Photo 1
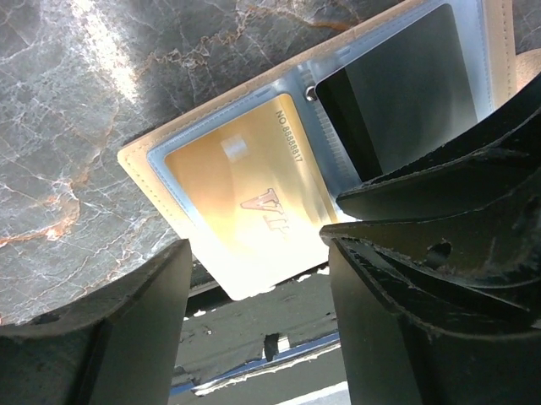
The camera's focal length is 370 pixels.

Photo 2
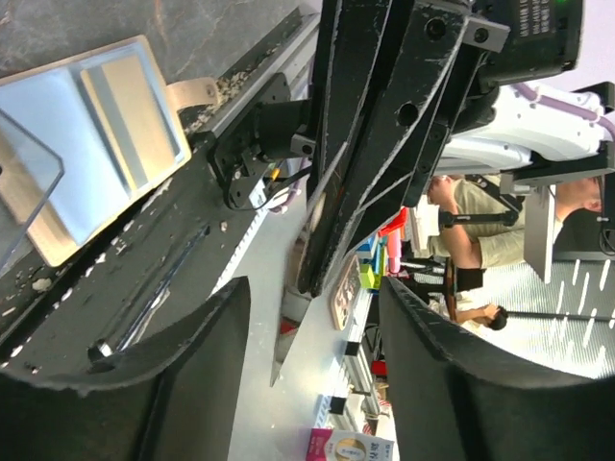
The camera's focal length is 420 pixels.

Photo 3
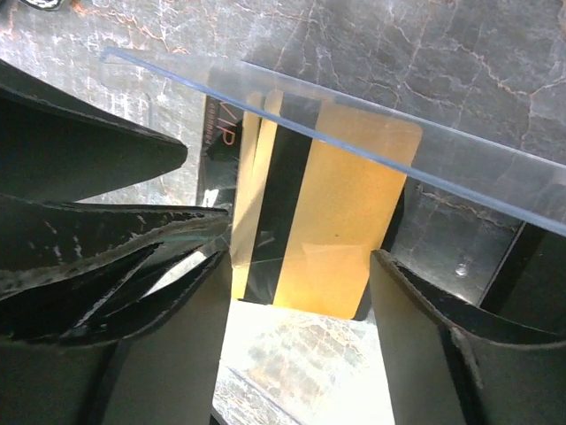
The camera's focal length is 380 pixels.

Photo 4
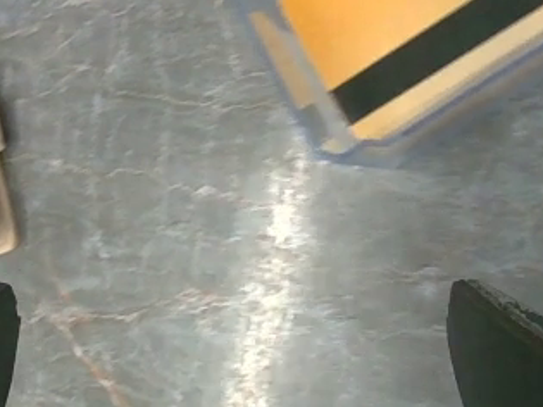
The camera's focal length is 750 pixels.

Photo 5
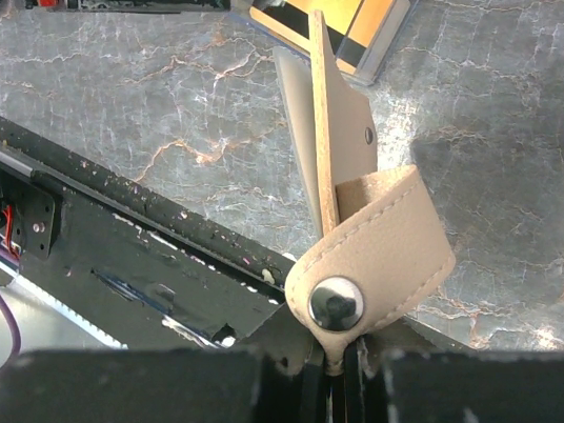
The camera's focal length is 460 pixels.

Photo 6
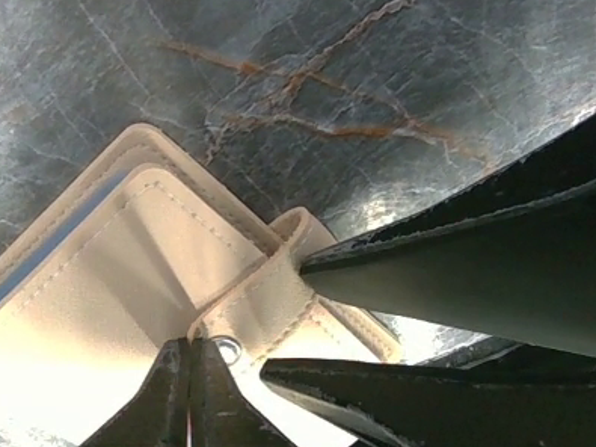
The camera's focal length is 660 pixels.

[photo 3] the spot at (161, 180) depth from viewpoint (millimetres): 235
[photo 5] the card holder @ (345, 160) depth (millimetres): 115
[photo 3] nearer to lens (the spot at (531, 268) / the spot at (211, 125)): spot at (531, 268)
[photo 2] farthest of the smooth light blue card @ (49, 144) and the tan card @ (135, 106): tan card
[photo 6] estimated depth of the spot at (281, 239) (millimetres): 153
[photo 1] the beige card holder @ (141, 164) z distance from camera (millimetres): 148
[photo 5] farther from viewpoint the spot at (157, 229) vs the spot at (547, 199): spot at (157, 229)
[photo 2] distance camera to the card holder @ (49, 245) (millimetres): 253
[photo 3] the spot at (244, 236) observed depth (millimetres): 153
